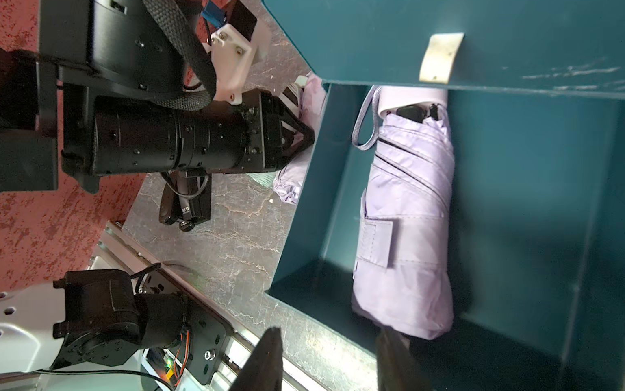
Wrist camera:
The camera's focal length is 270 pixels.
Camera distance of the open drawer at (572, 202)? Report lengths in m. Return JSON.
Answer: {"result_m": 0.168}
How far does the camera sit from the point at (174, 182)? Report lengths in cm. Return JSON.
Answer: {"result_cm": 44.8}
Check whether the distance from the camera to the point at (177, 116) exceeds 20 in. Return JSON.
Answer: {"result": false}
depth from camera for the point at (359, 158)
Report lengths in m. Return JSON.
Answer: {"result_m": 0.252}
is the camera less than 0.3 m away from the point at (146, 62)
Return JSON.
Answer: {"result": true}
